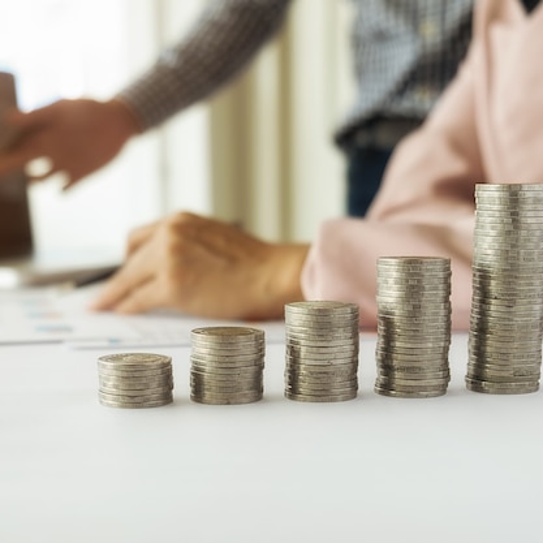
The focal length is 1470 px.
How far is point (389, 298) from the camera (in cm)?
47.5
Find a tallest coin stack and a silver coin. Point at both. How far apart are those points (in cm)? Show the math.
Tallest coin stack: at (508, 288), depth ≈ 47.1 cm
Silver coin: at (322, 397), depth ≈ 47.0 cm
Offset across the image ≈ 7.0 cm
Depth offset = 47.1 − 47.0 = 0.1 cm
Total distance = √(offset across the image² + depth offset²) = √(7.0² + 0.1²) = 7.0 cm
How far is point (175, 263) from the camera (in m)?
0.656
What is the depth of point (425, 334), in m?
0.471
